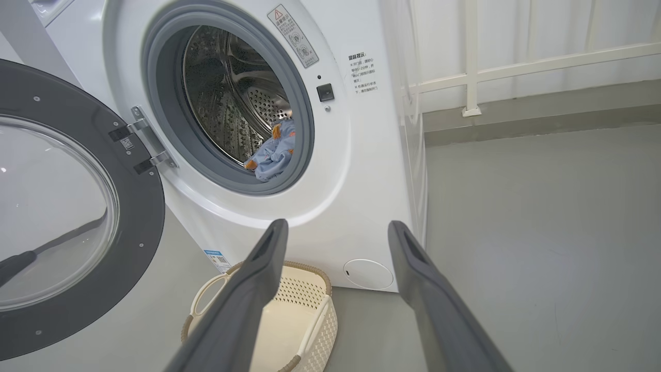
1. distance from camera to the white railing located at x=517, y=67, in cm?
95.0 cm.
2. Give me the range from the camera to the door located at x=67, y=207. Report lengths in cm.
42.7 cm.
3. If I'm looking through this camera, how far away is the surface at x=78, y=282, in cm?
43.1 cm.
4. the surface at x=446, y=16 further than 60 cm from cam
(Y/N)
Y.
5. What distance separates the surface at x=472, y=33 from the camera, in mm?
922 mm.
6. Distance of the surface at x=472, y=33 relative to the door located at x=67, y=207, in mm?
1257 mm.
